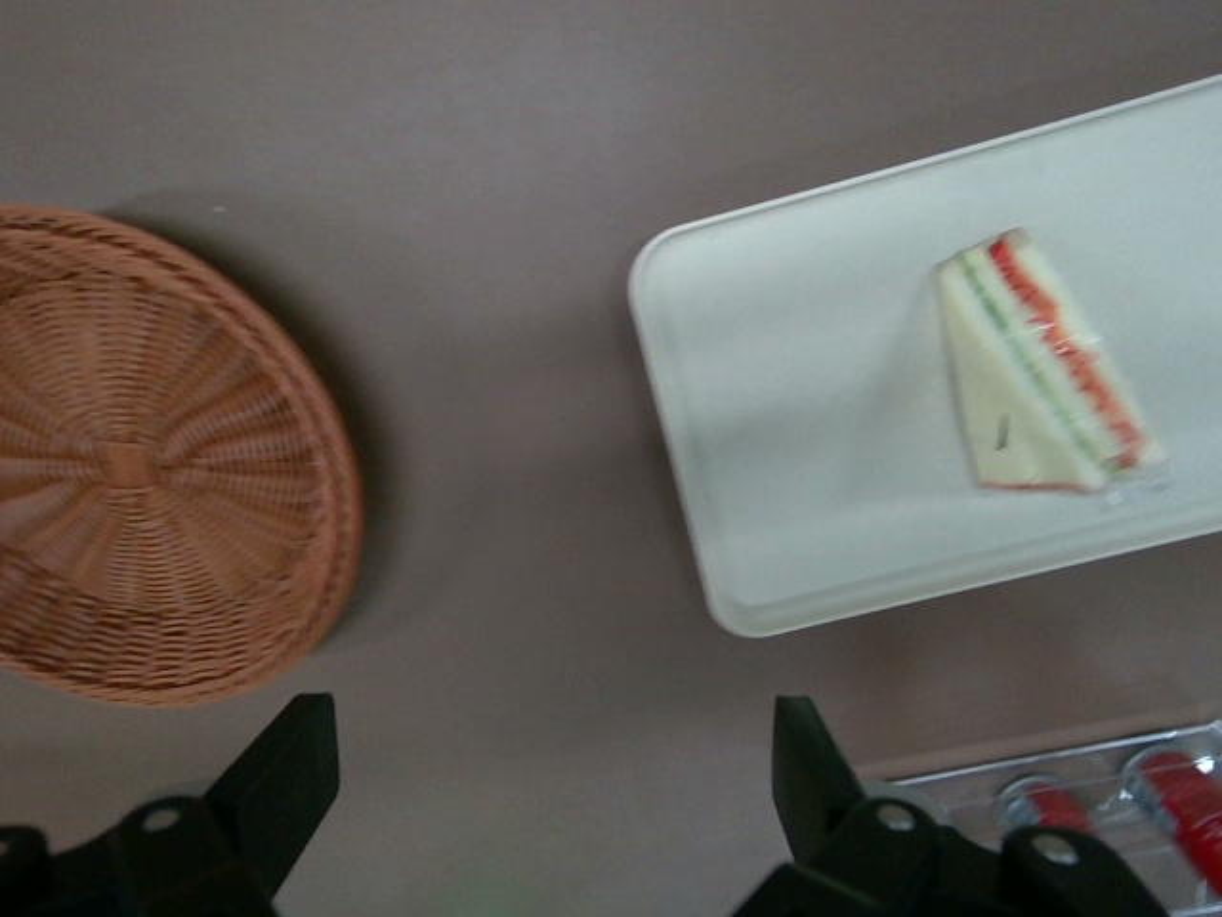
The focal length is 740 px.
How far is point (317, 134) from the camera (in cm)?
38.8
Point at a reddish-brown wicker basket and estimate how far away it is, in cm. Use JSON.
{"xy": [134, 459], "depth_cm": 43.7}
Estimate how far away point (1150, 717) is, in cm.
52.3
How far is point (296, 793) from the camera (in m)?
0.13
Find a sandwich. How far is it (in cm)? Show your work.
Location: (1041, 367)
Edges: (956, 256), (1083, 492)
Apparent size = sqrt((1083 - 956)^2 + (492 - 256)^2) = 268 px
Actual size: about 14.3 cm
Distance = focal length * actual size / apparent size = 740 * 14.3 / 268 = 39.5 cm
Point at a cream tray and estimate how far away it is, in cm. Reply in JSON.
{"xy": [802, 478], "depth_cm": 45.8}
